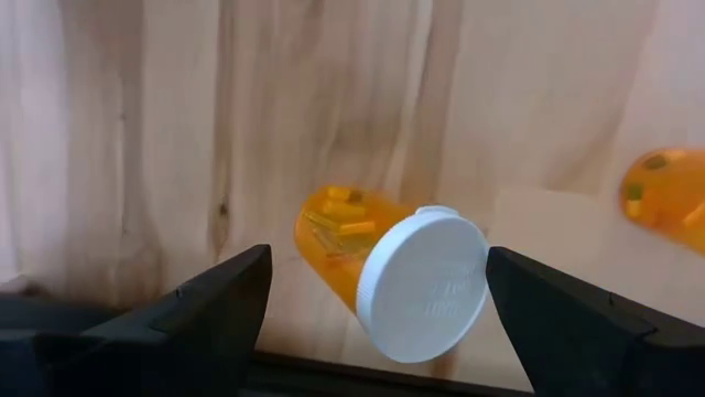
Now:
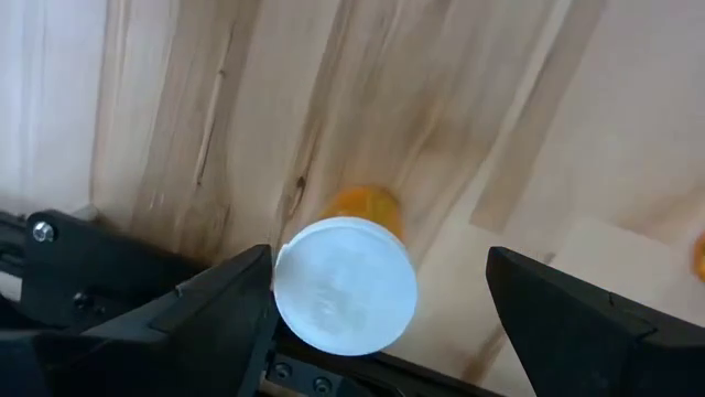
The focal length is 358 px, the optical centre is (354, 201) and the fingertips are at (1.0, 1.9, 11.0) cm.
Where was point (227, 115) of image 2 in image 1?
[136, 158]
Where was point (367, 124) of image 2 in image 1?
[273, 138]
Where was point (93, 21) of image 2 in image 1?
out of view
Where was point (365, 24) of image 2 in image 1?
[248, 42]
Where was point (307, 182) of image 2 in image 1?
[230, 208]
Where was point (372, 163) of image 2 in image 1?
[288, 174]
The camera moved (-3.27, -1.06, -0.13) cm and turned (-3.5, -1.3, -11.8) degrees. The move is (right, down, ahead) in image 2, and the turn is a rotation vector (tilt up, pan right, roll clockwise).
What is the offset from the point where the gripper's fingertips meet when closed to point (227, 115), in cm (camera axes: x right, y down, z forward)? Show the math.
Same point in image 1: (136, 158)
Lens distortion: small
With the camera's turn undone = (136, 158) rotated by (3.5, 1.3, 11.8) degrees = (160, 93)
Disparity in x = 160 - 227 = -67 px
Pixels from centre = 160 - 354 = -194 px
Depth = (focal length * move right - pixels from centre * move ahead) / disparity = (358 * (-3.27) - (-194) * (-0.13)) / (-67) = (-1170.66 - 25.22) / (-67) = -1195.88 / (-67) = 17.8 cm
Right of the camera = (x - centre x) * depth / focal length = (227 - 354) * 17.8 / 358 = -6.3 cm
Down from the camera = (y - centre y) * depth / focal length = (115 - 201) * 17.8 / 358 = -4.3 cm
From the fingertips = (right, down, depth) - fingertips = (-6.3, -4.3, 17.8) - (1.0, 1.9, 11.0) = (-7.3, -6.2, 6.8) cm
Is that point where the fingertips would close? no
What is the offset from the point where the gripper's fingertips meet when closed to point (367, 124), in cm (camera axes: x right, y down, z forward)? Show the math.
Same point in image 1: (273, 138)
Lens distortion: small
With the camera's turn undone = (273, 138) rotated by (3.5, 1.3, 11.8) degrees = (297, 101)
Disparity in x = 297 - 367 = -70 px
Pixels from centre = 297 - 354 = -57 px
Depth = (focal length * move right - pixels from centre * move ahead) / disparity = (358 * (-3.27) - (-57) * (-0.13)) / (-70) = (-1170.66 - 7.41) / (-70) = -1178.07 / (-70) = 16.8 cm
Right of the camera = (x - centre x) * depth / focal length = (367 - 354) * 16.8 / 358 = 0.6 cm
Down from the camera = (y - centre y) * depth / focal length = (124 - 201) * 16.8 / 358 = -3.6 cm
From the fingertips = (right, down, depth) - fingertips = (0.6, -3.6, 16.8) - (1.0, 1.9, 11.0) = (-0.4, -5.5, 5.8) cm
Is that point where the fingertips would close? no
